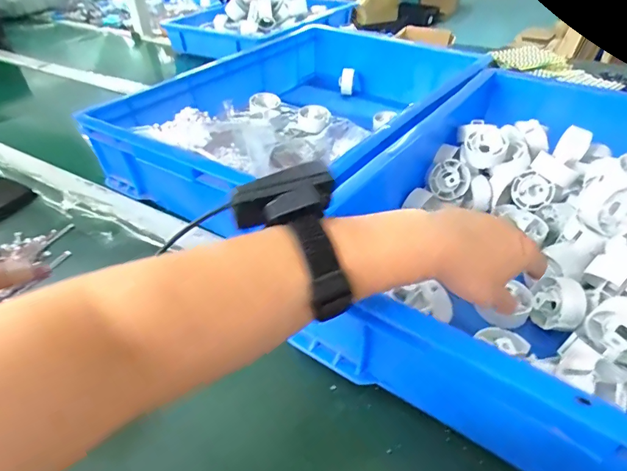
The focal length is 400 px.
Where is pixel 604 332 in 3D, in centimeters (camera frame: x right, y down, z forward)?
(25.7, 8.6, 35.4)

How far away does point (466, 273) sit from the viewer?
0.26 m

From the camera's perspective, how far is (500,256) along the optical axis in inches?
10.33

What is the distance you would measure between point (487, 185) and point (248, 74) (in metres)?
0.51

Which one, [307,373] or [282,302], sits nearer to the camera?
[282,302]

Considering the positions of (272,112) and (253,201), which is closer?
(253,201)

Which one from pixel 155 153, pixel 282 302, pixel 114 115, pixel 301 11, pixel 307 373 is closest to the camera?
pixel 282 302

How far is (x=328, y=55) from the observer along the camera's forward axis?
907mm

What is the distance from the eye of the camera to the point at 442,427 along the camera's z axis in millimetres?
355

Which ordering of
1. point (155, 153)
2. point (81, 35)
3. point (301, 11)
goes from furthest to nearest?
point (81, 35) → point (301, 11) → point (155, 153)

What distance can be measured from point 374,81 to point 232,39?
40.8 centimetres

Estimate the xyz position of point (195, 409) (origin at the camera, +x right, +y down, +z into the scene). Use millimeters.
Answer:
(-104, 153, 353)

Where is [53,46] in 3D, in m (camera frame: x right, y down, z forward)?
(-0.977, -0.711, 1.507)

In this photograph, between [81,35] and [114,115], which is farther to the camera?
[81,35]

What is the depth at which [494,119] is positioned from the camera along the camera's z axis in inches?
27.64

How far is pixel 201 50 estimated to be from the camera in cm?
118.0

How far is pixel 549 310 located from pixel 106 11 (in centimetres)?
171.4

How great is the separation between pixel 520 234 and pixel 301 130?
0.47 meters

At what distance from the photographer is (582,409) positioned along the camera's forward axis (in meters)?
0.23

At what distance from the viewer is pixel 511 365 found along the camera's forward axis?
247 millimetres

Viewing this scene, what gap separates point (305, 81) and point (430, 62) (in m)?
0.29

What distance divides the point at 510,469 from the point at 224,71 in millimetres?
739

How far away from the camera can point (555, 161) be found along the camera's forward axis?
20.41 inches
